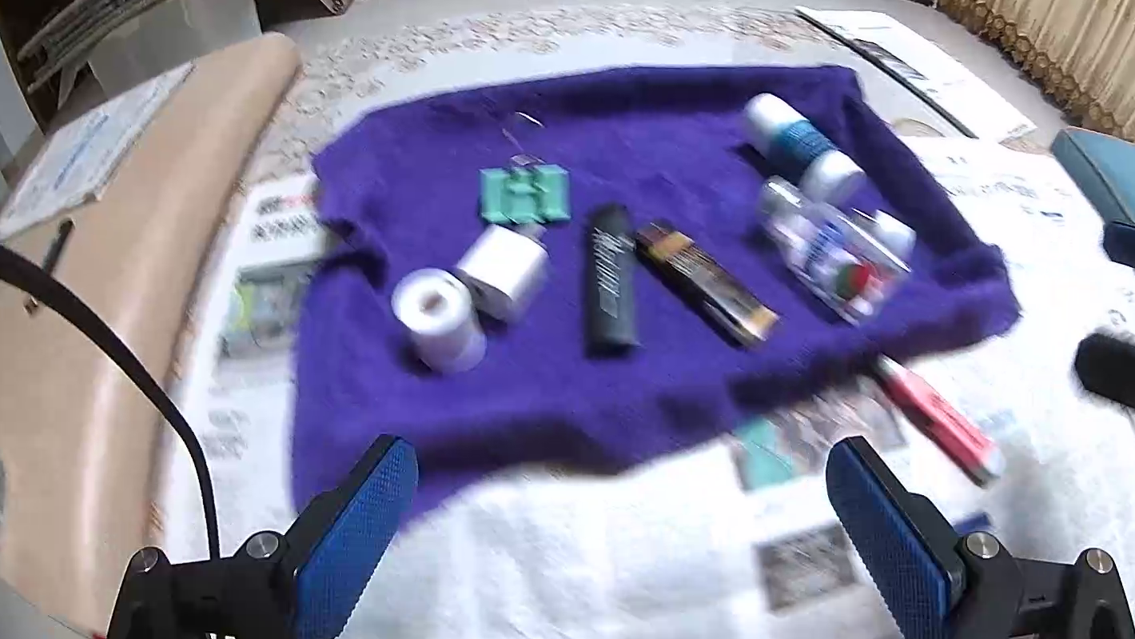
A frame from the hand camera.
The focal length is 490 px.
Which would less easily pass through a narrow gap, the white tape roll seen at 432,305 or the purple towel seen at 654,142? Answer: The purple towel.
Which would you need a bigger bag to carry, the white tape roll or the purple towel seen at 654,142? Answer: The purple towel.
